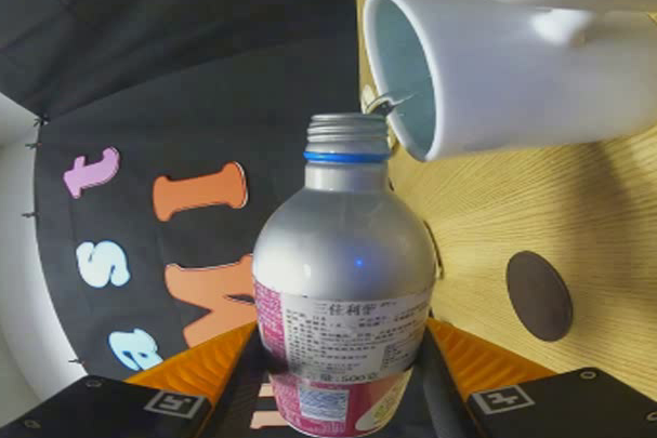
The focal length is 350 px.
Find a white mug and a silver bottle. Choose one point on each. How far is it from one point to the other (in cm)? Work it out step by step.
White mug: pixel (518, 60), depth ≈ 8.3 cm
Silver bottle: pixel (345, 252), depth ≈ 9.9 cm
Gap in the image plane ≈ 8.0 cm
Depth gap = 9.9 - 8.3 = 1.6 cm
Distance = sqrt(gap in the image plane^2 + depth gap^2) = sqrt(8.0^2 + 1.6^2) = 8.2 cm
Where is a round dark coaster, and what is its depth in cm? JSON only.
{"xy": [538, 292], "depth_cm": 22.5}
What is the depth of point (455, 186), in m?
0.354
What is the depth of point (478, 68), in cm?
8.7
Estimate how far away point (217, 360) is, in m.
0.105
